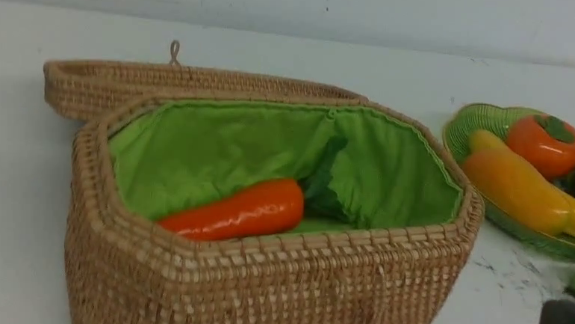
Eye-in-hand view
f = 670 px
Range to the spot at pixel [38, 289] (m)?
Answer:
Estimated at 0.481 meters.
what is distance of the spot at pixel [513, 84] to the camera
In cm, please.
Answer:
Depth: 97.7 centimeters.
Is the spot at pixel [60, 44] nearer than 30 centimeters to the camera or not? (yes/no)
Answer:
No.
